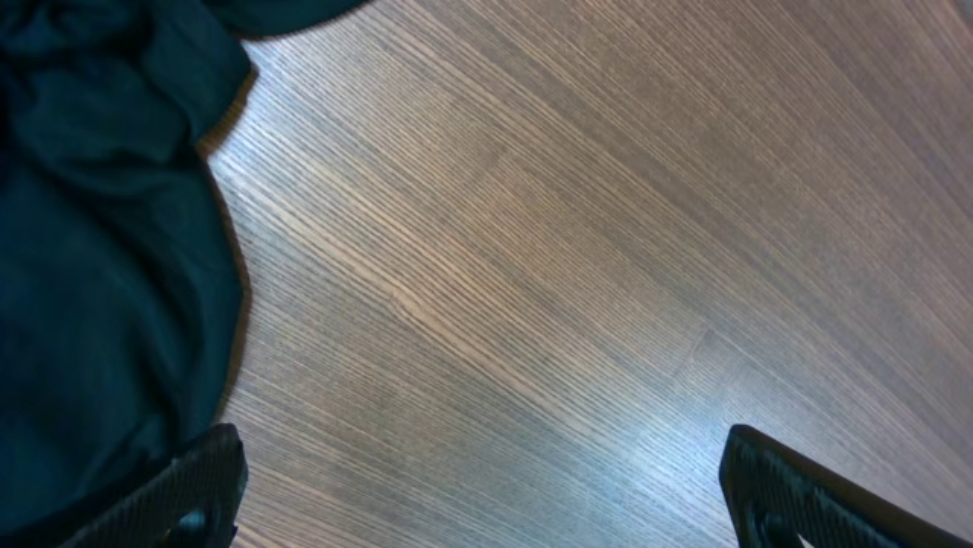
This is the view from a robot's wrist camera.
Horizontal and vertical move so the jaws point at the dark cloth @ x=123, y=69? Left by 14.1 cm, then up by 6.1 cm
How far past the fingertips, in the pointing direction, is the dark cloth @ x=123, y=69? 13.4 cm
